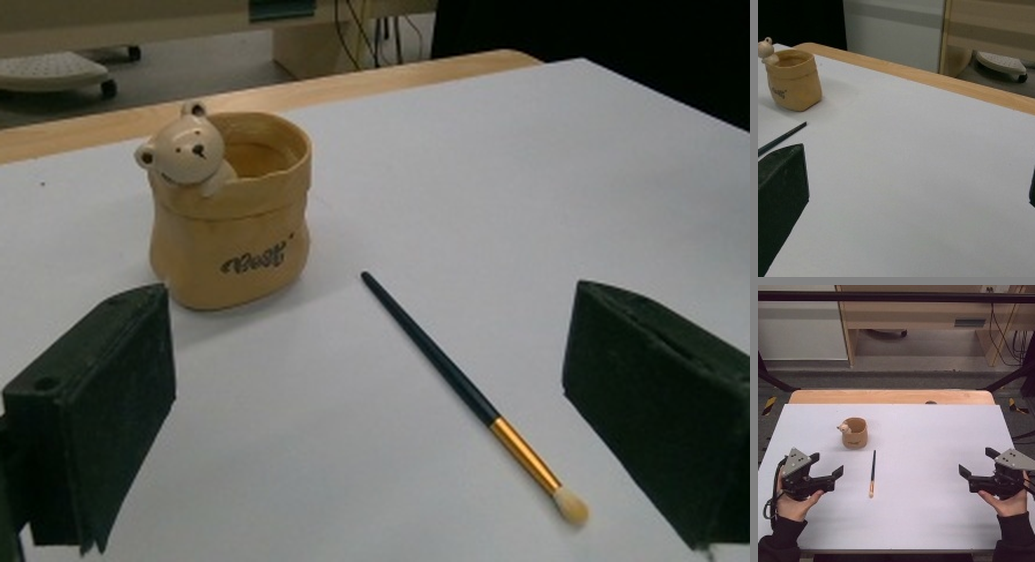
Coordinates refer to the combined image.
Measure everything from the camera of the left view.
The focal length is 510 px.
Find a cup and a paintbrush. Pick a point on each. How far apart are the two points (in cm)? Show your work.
Cup: at (228, 211), depth ≈ 22.6 cm
Paintbrush: at (467, 391), depth ≈ 23.6 cm
Gap in the image plane ≈ 13.7 cm
Depth gap = 23.6 - 22.6 = 1.0 cm
Straight-line distance = √(gap in the image plane² + depth gap²) = √(13.7² + 1.0²) = 13.7 cm
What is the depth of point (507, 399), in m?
0.241
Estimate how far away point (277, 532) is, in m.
0.190
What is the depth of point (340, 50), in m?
1.648
